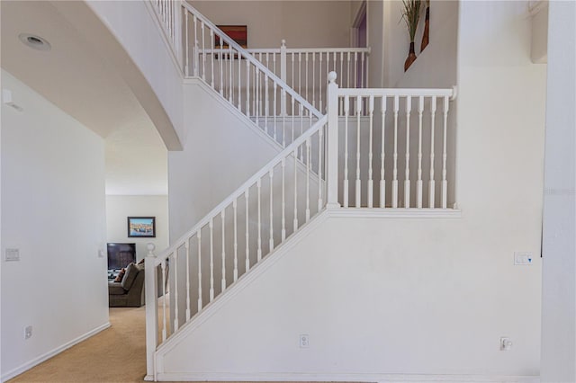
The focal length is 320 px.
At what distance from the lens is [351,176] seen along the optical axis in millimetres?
4027

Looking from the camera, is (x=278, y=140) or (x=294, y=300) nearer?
(x=294, y=300)

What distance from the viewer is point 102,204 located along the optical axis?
4.14m

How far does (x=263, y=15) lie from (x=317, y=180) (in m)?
3.83

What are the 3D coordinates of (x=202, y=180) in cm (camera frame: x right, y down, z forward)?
(-98, -13, 365)

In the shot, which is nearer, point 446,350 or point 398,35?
point 446,350

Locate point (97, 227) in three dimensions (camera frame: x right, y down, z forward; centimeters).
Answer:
(-238, 46, 402)

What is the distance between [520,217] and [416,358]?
4.63ft

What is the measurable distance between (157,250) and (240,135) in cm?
566

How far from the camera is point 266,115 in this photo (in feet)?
12.9

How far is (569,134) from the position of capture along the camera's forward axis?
0.68 meters

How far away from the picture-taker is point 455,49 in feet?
8.91

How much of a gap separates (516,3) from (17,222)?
458cm

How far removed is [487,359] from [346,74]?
13.8ft

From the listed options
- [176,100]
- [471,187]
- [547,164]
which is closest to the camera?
[547,164]

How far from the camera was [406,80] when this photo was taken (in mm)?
3734

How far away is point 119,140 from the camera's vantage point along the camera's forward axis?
434cm

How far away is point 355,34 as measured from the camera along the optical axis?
18.5 feet

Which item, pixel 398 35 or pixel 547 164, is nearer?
pixel 547 164

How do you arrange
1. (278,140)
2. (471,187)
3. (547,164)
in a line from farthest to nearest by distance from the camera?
(278,140), (471,187), (547,164)

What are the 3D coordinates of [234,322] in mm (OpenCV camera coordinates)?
(-434, 1061, 2607)

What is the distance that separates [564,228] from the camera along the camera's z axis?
2.23ft

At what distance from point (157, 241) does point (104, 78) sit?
590 centimetres
